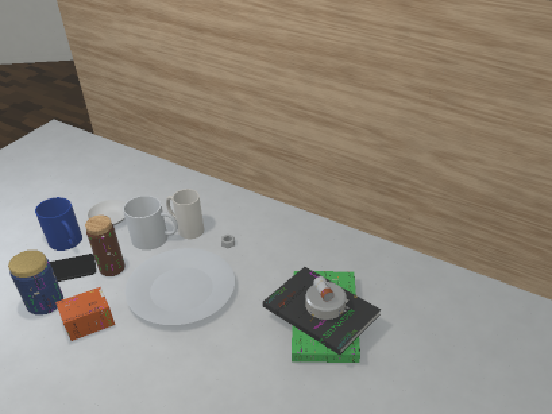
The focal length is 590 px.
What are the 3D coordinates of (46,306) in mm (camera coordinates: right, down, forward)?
(-501, 220, 1287)

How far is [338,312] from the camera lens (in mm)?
1196

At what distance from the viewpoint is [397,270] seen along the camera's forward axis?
138.1cm

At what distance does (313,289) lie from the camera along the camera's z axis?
48.37 inches

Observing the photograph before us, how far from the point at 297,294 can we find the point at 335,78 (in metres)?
0.559

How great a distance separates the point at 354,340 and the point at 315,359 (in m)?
0.090

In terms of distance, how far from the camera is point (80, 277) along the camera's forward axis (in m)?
1.393

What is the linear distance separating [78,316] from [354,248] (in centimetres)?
65.8

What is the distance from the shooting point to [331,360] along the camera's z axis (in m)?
1.165

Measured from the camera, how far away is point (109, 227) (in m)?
1.324

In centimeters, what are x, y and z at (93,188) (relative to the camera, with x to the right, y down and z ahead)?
(-50.8, -4.8, 168.4)

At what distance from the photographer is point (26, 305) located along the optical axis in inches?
50.80

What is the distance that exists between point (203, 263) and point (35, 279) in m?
0.368

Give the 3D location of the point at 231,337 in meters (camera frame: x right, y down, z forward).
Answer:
(-0.095, 0.280, 1.232)

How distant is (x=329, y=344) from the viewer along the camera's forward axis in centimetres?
115.3

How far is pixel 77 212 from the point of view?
159.7 cm
